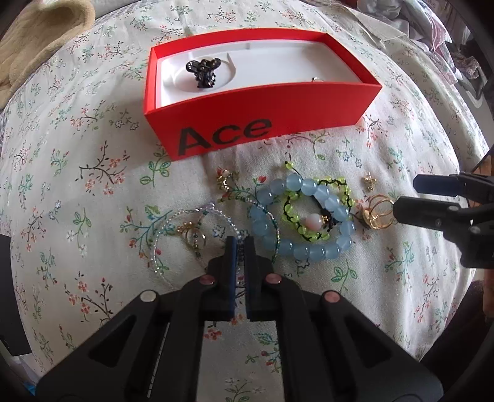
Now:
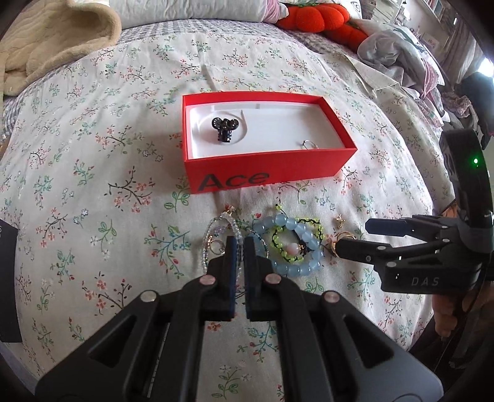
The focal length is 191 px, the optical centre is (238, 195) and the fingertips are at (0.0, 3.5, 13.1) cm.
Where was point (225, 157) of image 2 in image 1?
[204, 97]
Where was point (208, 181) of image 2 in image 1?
[188, 139]
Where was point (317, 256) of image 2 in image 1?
[347, 229]
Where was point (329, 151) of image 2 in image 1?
[349, 85]
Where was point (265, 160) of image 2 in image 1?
[264, 99]
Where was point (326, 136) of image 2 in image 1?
[339, 74]
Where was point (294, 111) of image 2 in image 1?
[294, 49]
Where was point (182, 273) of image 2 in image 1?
[167, 266]
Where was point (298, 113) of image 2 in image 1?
[300, 51]
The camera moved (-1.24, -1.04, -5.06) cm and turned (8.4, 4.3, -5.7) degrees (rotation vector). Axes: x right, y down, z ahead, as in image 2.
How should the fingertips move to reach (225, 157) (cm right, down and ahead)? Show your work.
Same point in image 1: (204, 97)
Lens distortion: too large to triangulate
Depth ≈ 14.8 cm
Right of the camera = (x − centre x) × depth / focal length = (225 − 238) × 14.8 / 191 = -1.0 cm
Down from the camera = (y − centre y) × depth / focal length = (157 − 195) × 14.8 / 191 = -2.9 cm
From the fingertips = (right, down, depth) − fingertips = (-1.0, -2.9, 14.8) − (0.0, 3.5, 13.1) = (-1.0, -6.4, 1.7) cm
Would closing now pinch that exact spot? no
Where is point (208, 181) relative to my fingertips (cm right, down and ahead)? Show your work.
Same point in image 1: (188, 139)
Lens distortion: small
Without the rotation = (188, 139) rotated by (-8.4, -4.3, 5.7) degrees = (179, 162)
Shift in x = 179 − 208 = -29 px
Pixels from centre = 179 − 238 = -59 px
Depth = (focal length × move right − pixels from centre × move ahead) / shift = (191 × (-1.24) − (-59) × (-5.06)) / (-29) = (-236.84 − 298.54) / (-29) = -535.38 / (-29) = 18.5 cm
Right of the camera = (x − centre x) × depth / focal length = (208 − 238) × 18.5 / 191 = -2.9 cm
Down from the camera = (y − centre y) × depth / focal length = (181 − 195) × 18.5 / 191 = -1.4 cm
From the fingertips = (right, down, depth) − fingertips = (-2.9, -1.4, 18.5) − (0.0, 3.5, 13.1) = (-2.9, -4.9, 5.4) cm
Would closing now pinch that exact spot? no
